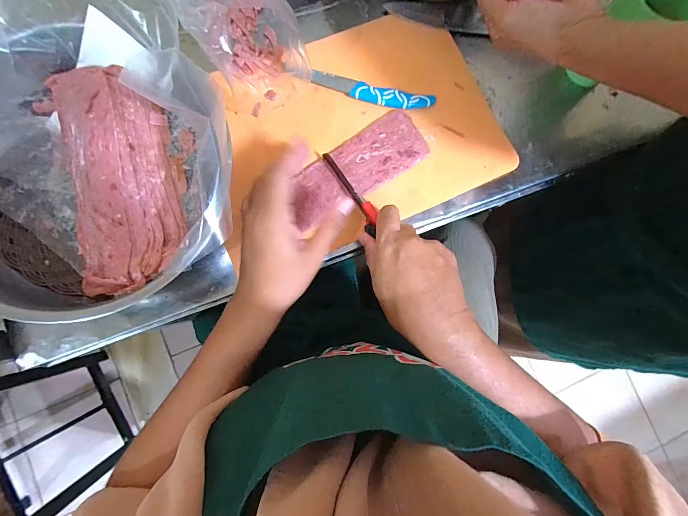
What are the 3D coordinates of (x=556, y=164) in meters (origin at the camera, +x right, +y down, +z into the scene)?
(0.259, -0.113, 0.391)

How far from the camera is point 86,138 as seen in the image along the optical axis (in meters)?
0.31

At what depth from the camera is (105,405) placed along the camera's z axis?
900mm

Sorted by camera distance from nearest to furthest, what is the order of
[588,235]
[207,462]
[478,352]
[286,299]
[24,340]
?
[207,462] → [478,352] → [286,299] → [24,340] → [588,235]

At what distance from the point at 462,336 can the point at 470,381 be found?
0.117ft

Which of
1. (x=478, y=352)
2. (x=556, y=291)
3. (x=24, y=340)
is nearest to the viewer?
(x=478, y=352)

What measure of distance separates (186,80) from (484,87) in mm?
339

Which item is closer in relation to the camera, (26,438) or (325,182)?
(325,182)

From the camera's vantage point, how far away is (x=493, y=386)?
0.855 ft

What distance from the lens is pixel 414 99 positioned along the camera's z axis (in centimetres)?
37.3

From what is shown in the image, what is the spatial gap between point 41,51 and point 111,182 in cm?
12.9

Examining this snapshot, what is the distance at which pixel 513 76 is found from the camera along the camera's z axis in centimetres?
39.6

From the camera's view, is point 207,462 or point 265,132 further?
point 265,132

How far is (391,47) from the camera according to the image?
39.4cm

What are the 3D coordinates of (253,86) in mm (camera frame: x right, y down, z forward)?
(-103, -194, 364)

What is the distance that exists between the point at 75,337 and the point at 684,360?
677 mm

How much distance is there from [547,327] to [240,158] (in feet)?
1.95

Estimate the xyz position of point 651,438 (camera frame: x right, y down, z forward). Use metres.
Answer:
(1.034, 0.608, 1.084)

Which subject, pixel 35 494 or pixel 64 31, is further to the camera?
pixel 35 494

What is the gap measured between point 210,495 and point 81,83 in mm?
374

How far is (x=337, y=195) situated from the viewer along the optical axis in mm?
356

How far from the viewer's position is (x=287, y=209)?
0.924ft

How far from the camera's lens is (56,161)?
12.86 inches
